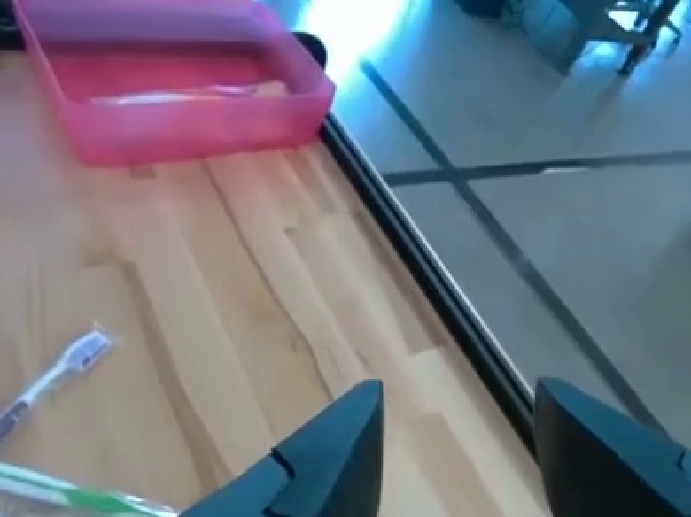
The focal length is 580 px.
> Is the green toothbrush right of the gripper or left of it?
Left.
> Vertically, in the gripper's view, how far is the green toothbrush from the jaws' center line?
Down: 14.7 cm.
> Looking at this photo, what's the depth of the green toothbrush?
32.4 cm.
